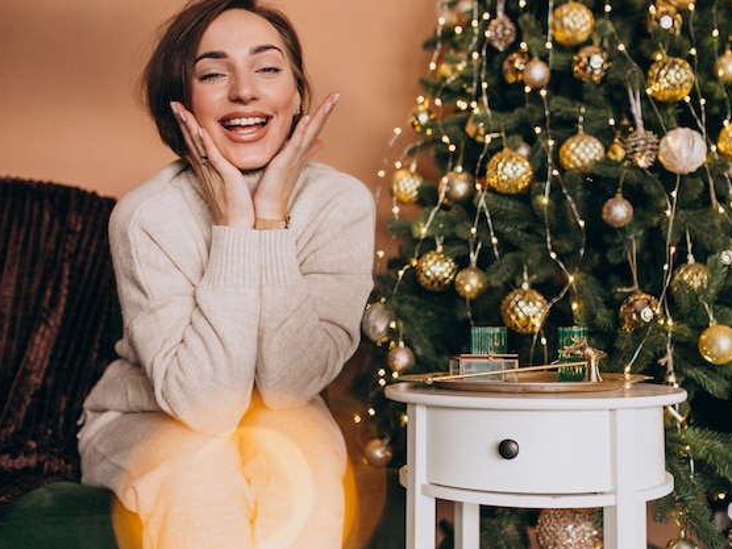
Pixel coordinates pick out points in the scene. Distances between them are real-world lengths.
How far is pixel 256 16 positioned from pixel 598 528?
1137 mm

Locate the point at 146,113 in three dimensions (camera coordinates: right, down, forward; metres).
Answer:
(-0.57, -0.41, 2.23)

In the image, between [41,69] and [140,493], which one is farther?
[41,69]

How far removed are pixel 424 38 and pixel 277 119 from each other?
0.71m

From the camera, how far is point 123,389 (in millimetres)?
1580

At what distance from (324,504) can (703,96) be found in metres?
1.11

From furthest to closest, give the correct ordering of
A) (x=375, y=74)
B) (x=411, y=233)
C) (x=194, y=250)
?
1. (x=375, y=74)
2. (x=411, y=233)
3. (x=194, y=250)

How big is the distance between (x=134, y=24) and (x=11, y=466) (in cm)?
118

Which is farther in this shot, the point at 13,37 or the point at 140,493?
the point at 13,37

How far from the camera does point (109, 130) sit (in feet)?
7.37

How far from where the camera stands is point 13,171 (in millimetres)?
2236

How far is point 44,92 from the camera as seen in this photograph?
2.24 m

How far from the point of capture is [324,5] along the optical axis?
2.24 metres

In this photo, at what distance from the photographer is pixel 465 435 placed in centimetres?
121

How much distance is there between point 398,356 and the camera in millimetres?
1719

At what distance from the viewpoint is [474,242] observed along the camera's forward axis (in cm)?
179

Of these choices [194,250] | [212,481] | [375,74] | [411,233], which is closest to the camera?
[212,481]

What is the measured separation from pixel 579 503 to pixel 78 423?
3.44ft

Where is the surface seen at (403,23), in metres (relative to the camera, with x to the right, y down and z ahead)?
(0.10, -0.65, 2.25)

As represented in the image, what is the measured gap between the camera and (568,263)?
1.70 metres

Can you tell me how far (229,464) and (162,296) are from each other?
32 cm

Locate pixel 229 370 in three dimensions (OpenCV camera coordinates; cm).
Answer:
(-22, 16, 140)

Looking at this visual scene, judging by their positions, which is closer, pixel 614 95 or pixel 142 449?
pixel 142 449
